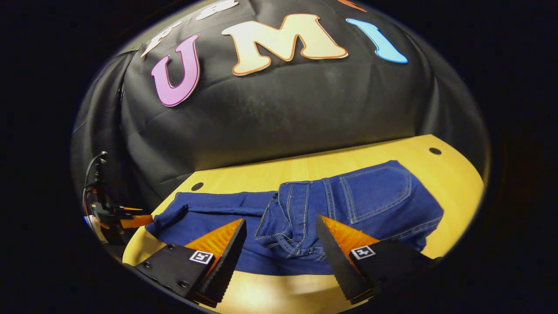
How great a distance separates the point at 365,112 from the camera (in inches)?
13.92

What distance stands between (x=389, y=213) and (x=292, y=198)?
166 mm

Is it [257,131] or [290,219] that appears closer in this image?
[290,219]

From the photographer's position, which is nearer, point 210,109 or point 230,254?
point 230,254

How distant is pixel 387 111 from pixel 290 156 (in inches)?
15.44

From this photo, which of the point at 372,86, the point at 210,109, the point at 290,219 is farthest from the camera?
the point at 210,109

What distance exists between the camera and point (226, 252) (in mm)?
75

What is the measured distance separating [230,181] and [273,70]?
418mm

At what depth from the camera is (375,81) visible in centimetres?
28.7

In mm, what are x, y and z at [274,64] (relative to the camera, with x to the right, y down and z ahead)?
(-14, -314, 311)

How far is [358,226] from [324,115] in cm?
34.8

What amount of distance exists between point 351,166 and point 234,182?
14.19 inches

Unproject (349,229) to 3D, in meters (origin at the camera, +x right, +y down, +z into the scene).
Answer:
(0.065, 0.073, 0.103)

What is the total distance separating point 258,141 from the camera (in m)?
0.456

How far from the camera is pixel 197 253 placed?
0.201 feet

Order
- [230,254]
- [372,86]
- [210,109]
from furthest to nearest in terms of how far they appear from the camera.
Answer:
1. [210,109]
2. [372,86]
3. [230,254]

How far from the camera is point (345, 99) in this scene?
0.344 m

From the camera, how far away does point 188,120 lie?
0.419m

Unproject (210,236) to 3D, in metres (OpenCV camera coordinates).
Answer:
(-0.062, 0.077, 0.095)

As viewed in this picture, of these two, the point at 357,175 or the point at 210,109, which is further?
the point at 210,109

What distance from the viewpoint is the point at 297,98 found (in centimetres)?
36.4

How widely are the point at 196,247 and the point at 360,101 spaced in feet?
1.623

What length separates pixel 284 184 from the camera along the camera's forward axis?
0.290 m
